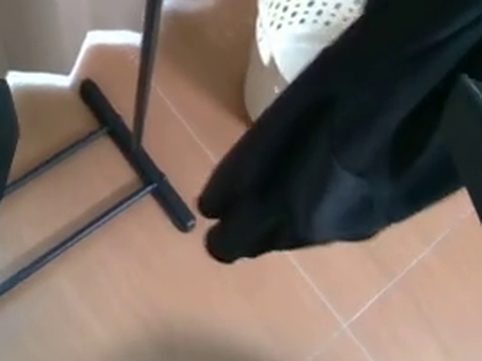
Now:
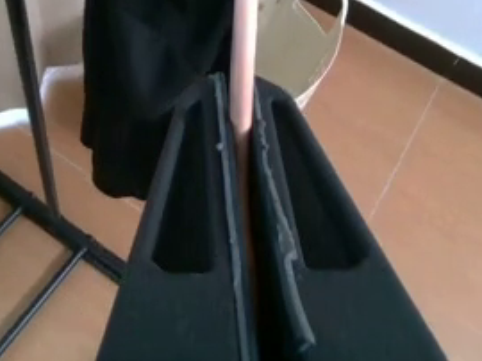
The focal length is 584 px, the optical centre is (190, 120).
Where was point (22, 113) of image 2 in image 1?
[135, 37]
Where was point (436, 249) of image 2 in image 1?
out of view
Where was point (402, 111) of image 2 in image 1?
out of view
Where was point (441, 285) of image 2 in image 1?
out of view
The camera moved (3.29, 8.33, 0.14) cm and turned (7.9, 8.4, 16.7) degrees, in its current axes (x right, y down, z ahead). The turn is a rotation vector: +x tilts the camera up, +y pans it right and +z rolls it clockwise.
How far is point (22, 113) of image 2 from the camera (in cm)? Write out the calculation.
Match in image 1: (135, 37)
Lens distortion: small
Without the rotation = (135, 37) rotated by (-7.9, -8.4, -16.7) degrees = (38, 148)
Shift in y = 148 - 113 = 35 px
Pixels from centre = 148 - 120 = 28 px
Depth = (focal length * move down - pixels from centre * move ahead) / shift = (584 * 8.33 - 28 * 0.14) / 35 = (4864.72 - 3.92) / 35 = 4860.8 / 35 = 138.9 cm
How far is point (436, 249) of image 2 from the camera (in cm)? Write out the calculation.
Match in image 1: out of view, so can't triangulate
Estimated depth ~ 128.8 cm
